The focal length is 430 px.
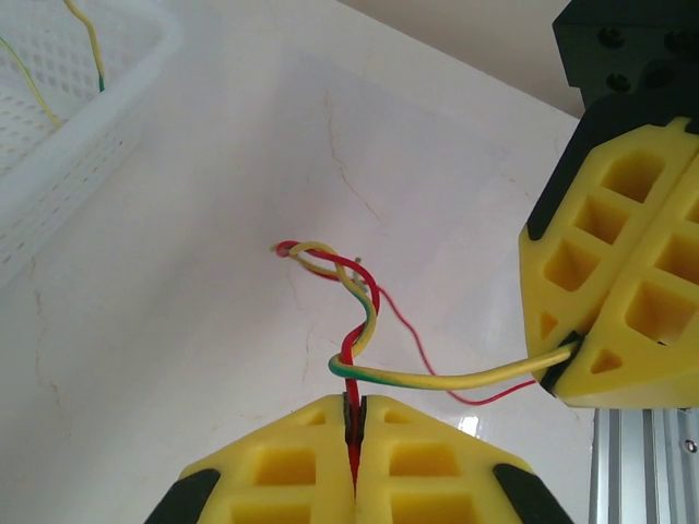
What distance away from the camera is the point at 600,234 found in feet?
0.339

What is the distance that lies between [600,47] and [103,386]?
0.293 metres

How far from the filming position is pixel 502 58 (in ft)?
1.940

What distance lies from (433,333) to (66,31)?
14.54 inches

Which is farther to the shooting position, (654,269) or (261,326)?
(261,326)

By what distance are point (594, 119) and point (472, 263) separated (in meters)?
0.289

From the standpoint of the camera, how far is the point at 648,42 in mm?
102

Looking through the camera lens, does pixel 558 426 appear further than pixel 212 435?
Yes

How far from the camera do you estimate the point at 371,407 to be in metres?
0.084

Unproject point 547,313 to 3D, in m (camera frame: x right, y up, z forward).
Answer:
(0.048, -0.013, 0.103)

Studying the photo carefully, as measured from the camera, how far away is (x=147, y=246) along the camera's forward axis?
0.315m

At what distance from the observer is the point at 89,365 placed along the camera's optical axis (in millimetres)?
263

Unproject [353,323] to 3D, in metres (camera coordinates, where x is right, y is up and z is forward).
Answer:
(0.002, -0.047, 0.324)

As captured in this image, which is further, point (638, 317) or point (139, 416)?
point (139, 416)

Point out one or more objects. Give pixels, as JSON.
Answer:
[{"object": "yellow-green cable", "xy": [459, 380]}, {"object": "red cable", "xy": [376, 293]}]

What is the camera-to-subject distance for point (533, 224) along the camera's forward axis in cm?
10.9

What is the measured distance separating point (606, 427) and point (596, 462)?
31mm

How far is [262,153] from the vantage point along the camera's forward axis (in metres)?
0.391
